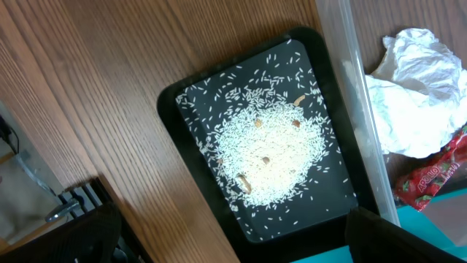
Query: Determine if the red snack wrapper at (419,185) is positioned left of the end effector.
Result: no
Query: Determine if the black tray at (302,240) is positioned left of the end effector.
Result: no
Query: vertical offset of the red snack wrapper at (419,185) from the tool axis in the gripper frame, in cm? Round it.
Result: Move the gripper 10 centimeters down.
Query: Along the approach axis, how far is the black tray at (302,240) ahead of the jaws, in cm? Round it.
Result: Around 16 centimeters to go.
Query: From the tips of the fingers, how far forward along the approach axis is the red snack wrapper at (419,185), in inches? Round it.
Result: Still 6 inches.
